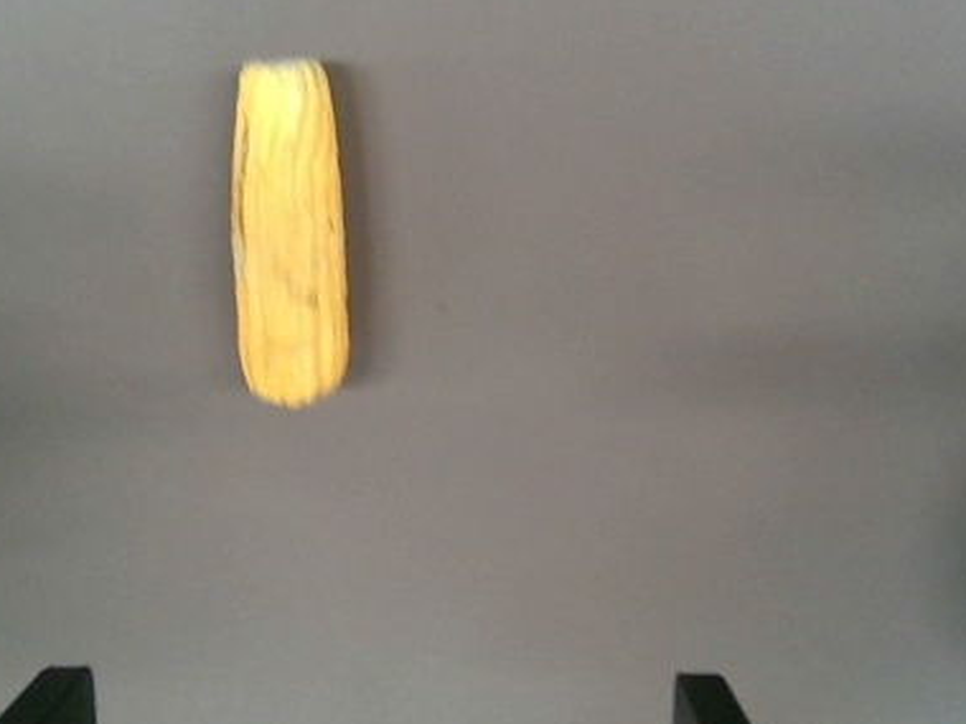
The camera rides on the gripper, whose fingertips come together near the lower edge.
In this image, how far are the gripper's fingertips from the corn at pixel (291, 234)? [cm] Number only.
30
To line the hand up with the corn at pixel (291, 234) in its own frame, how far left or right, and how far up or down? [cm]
left: 6; up: 7
